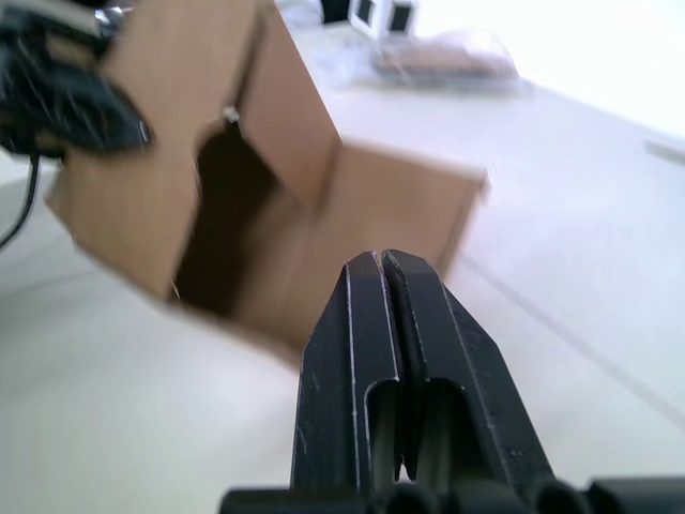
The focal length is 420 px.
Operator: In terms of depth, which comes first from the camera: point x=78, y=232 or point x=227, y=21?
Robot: Point x=227, y=21.
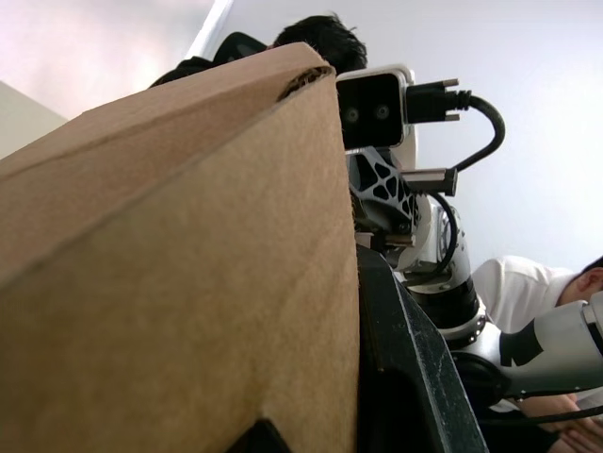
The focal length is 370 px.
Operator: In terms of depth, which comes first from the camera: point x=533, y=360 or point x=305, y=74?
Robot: Point x=305, y=74.
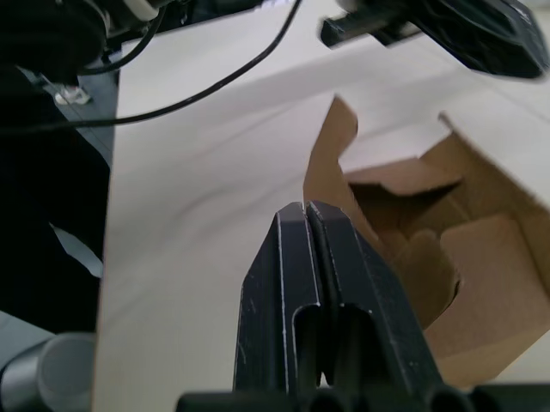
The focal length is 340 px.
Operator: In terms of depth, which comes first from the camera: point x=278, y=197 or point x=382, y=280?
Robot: Point x=382, y=280.
